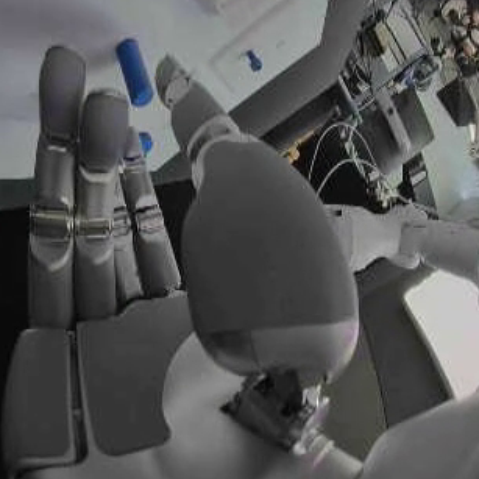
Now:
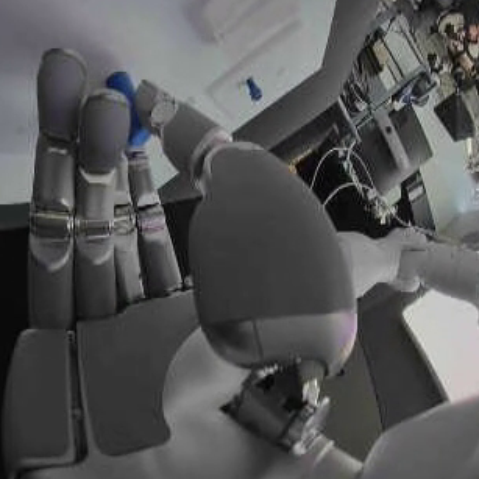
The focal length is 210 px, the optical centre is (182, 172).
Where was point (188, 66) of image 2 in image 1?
[191, 36]
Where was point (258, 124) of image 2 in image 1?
[259, 98]
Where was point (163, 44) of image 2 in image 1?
[168, 14]
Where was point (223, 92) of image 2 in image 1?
[225, 63]
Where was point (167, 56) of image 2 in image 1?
[173, 26]
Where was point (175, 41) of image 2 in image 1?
[180, 11]
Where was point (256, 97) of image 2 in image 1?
[256, 68]
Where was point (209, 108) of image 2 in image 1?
[210, 81]
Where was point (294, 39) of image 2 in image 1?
[292, 12]
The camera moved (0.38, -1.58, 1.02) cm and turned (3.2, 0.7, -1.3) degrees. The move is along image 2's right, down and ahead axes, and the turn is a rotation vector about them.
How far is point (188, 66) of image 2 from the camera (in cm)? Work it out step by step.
In image 1: (191, 36)
Lens distortion: too large to triangulate
Depth by eye ~ 16.9 cm
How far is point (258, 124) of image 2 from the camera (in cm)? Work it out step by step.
In image 1: (259, 98)
Lens distortion: too large to triangulate
Depth by eye ~ 39.9 cm
